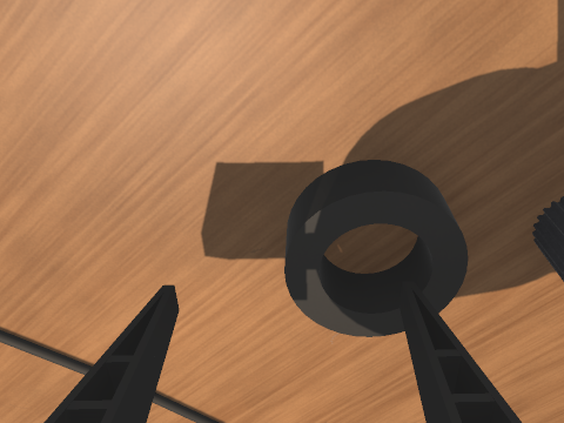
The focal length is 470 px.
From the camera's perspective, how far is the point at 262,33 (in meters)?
0.117

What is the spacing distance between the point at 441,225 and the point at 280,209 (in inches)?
1.89

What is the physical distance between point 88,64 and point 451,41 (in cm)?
9.3

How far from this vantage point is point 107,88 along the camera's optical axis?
126 mm

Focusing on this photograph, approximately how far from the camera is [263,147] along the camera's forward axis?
0.435 feet

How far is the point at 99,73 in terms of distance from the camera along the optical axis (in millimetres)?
124

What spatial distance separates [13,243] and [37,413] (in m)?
0.086

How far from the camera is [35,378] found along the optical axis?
0.614 ft

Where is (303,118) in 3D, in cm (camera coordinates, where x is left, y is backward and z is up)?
(-0.6, -12.8, 2.6)

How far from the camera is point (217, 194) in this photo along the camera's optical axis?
0.141 meters

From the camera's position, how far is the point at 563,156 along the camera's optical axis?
0.426ft

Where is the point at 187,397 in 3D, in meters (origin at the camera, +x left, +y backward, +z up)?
(0.038, -0.190, -0.075)

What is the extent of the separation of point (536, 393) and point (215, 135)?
162mm

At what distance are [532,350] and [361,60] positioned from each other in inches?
5.07

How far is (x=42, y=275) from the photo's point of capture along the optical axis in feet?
0.525

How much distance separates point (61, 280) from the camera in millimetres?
161

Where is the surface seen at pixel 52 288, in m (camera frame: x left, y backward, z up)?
(0.077, -0.163, -0.026)

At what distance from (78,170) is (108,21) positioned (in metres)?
0.044
